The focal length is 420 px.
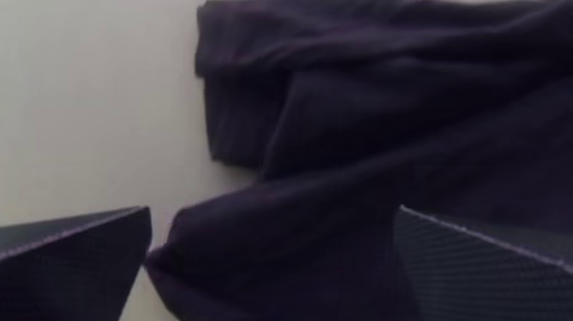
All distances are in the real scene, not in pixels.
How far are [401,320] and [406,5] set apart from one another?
175mm

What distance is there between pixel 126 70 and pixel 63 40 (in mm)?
68

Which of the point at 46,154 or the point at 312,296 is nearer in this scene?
the point at 312,296

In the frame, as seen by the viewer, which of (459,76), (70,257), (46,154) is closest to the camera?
(70,257)

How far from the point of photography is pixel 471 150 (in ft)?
0.656

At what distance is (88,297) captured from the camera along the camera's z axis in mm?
77

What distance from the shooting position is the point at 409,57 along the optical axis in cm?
19.5

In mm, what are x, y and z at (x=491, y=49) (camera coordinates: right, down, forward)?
(108, -55, 193)

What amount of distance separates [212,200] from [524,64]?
0.611 feet

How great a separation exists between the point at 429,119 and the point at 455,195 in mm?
42

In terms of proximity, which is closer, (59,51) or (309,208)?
(309,208)

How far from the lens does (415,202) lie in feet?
0.684

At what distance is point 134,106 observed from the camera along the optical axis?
25.9cm

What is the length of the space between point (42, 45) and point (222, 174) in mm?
181

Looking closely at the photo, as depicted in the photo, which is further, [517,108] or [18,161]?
[18,161]

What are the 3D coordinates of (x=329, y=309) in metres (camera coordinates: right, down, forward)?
(0.024, 0.085, 0.225)

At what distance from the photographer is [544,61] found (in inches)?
7.64

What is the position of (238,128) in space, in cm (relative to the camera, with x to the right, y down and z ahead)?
(-2.7, -1.8, 23.2)

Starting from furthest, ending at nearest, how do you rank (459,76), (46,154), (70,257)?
(46,154)
(459,76)
(70,257)

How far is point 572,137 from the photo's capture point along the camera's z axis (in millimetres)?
195

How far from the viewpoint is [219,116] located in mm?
236

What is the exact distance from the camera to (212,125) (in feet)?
0.783

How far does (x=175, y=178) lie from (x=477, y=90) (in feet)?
0.598
